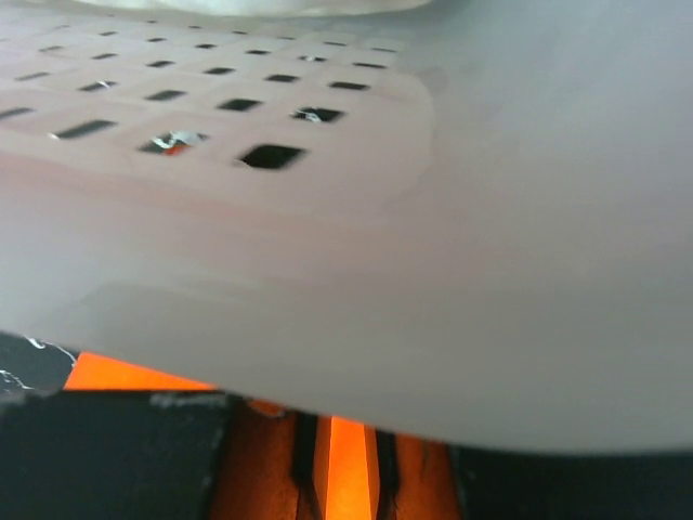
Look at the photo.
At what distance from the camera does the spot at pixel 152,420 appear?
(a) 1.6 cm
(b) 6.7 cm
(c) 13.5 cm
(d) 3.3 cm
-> (d)
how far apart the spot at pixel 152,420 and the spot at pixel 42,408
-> 0.9 cm
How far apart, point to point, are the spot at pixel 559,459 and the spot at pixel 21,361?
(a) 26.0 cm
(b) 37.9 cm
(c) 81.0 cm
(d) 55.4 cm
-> (a)
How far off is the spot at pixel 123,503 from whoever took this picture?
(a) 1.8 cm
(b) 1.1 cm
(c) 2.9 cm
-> (c)
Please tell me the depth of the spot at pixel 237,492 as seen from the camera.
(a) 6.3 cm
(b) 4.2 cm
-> (b)
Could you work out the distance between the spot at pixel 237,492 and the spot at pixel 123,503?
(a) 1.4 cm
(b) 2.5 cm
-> (a)
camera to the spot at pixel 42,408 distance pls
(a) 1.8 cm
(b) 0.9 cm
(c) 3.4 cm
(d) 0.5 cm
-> (c)
